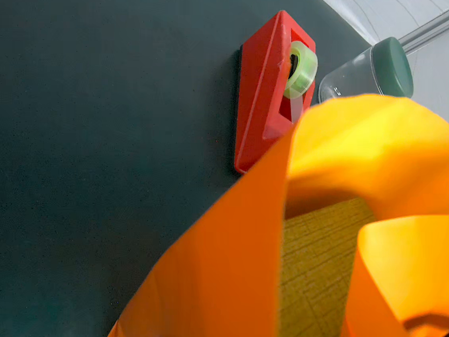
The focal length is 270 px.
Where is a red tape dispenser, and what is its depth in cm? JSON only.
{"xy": [279, 62], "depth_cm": 25.5}
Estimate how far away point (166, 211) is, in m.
0.22
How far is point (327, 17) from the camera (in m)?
0.49
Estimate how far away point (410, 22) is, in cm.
60.0
